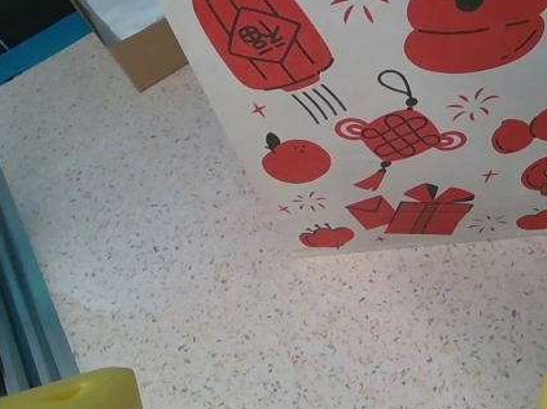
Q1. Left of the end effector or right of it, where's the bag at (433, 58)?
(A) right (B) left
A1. A

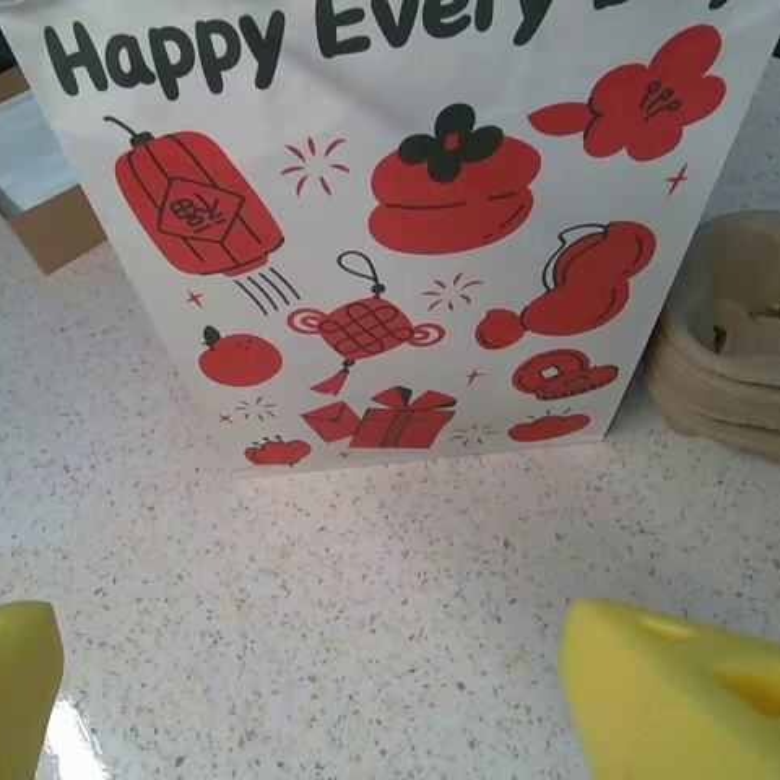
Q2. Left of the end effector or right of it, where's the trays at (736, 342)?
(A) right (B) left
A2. A

